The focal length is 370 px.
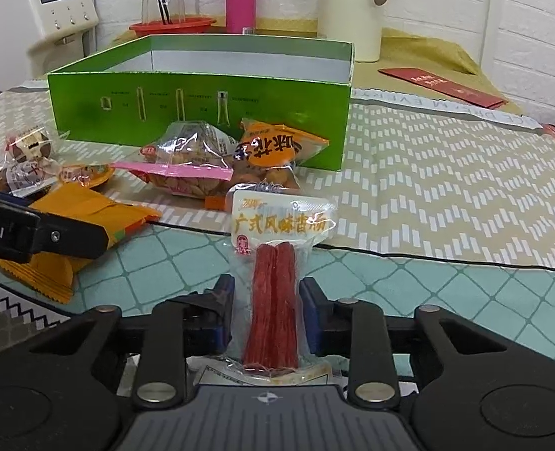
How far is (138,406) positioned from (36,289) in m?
0.16

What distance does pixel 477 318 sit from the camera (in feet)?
0.56

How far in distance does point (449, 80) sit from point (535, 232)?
45.0 centimetres

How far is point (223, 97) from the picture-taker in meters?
0.27

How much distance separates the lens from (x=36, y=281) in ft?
0.55

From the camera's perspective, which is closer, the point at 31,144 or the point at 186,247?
the point at 186,247

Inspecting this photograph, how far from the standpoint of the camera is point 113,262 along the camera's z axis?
19.5cm

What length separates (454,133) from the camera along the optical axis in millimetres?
368

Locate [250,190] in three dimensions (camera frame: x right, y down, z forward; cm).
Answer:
(-1.3, -1.7, 18.4)

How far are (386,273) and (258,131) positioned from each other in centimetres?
12.3

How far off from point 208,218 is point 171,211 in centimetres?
2.7

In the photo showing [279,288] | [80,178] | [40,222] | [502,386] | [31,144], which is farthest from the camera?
[31,144]

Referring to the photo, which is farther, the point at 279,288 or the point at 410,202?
the point at 410,202

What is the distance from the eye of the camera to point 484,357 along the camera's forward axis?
6.4cm

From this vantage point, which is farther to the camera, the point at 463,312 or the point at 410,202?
the point at 410,202

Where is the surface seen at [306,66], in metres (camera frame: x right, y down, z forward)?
(0.037, -0.197, 0.434)

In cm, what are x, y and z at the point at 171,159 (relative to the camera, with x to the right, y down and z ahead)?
(-6.6, -4.1, 22.6)

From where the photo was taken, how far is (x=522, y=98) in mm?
726

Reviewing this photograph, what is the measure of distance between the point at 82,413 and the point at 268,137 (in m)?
0.21

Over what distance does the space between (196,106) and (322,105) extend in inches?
3.85

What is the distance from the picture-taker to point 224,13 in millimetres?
752

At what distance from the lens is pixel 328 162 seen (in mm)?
283

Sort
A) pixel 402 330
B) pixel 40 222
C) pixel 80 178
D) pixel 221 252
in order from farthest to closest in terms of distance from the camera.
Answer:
1. pixel 80 178
2. pixel 221 252
3. pixel 40 222
4. pixel 402 330
